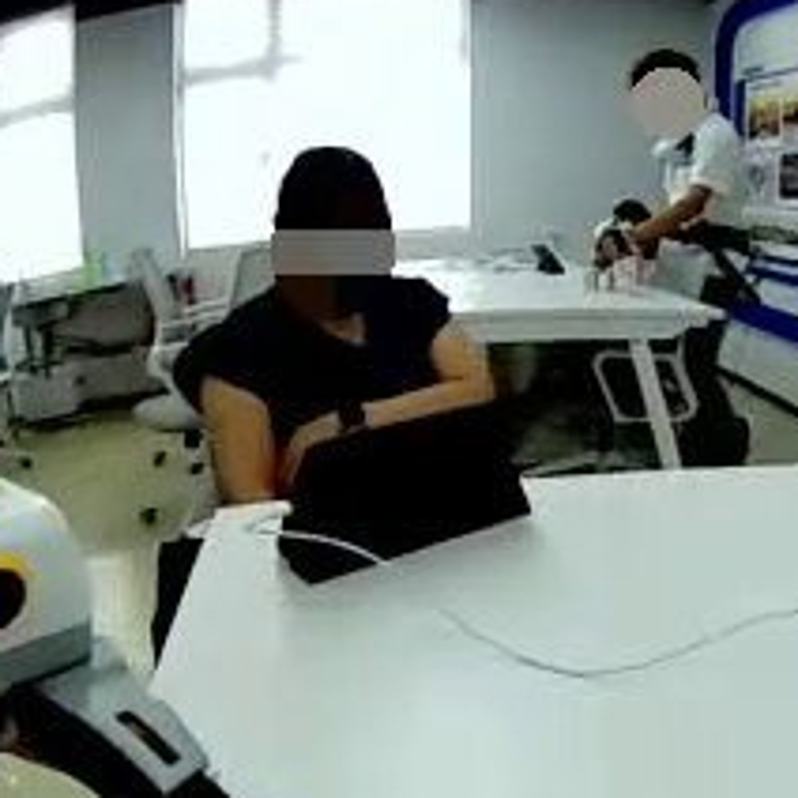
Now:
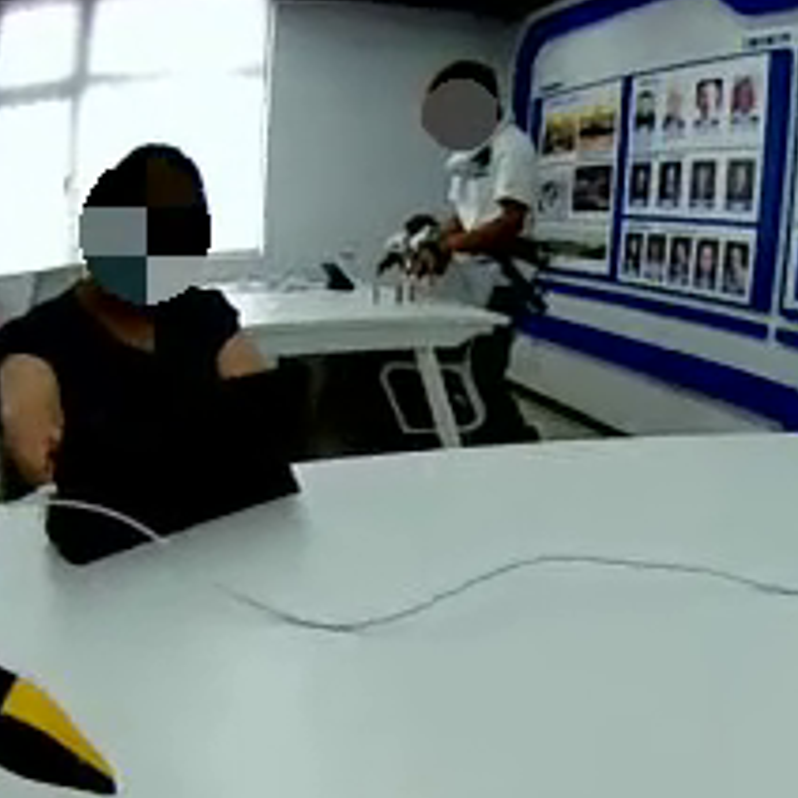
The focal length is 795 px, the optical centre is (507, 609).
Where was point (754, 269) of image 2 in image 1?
out of view
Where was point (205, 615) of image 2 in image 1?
[437, 650]
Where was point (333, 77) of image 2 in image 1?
[532, 55]
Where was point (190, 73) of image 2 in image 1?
[384, 52]
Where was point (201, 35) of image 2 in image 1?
[393, 16]
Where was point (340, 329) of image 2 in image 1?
[552, 318]
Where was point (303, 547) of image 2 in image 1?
[532, 578]
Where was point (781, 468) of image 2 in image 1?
out of view
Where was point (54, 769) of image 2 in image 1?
moved
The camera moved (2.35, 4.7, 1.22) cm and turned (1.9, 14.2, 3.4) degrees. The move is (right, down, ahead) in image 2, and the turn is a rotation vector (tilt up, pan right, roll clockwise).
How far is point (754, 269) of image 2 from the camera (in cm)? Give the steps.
In image 1: out of view, so can't triangulate
Estimated depth ≈ 276.3 cm
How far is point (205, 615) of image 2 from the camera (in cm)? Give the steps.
In image 1: (437, 650)
Lens distortion: too large to triangulate
Estimated depth ≈ 48.5 cm
